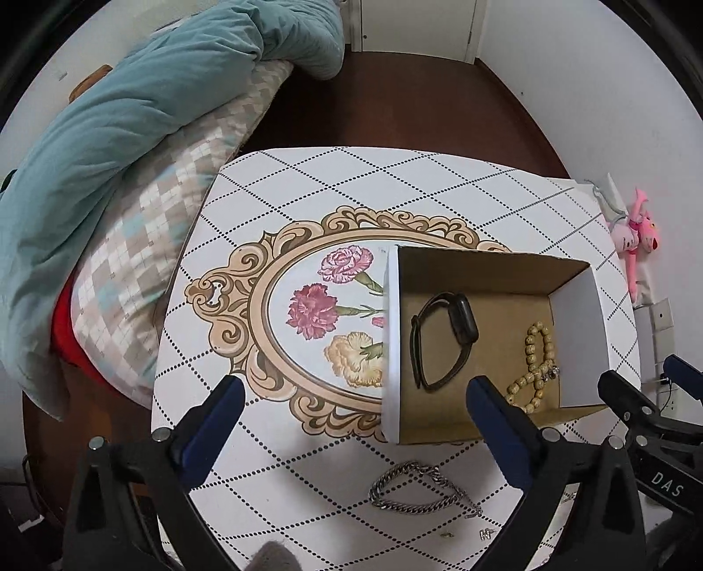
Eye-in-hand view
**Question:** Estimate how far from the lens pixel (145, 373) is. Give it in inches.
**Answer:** Around 8.8 in

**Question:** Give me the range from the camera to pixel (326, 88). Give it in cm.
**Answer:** Around 111.9 cm

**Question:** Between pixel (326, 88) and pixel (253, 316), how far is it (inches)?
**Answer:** Around 57.2 in

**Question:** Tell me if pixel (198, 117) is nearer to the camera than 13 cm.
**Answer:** Nope

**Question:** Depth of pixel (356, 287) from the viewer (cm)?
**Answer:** Around 23.3 cm

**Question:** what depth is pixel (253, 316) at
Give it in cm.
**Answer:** Around 22.6 cm

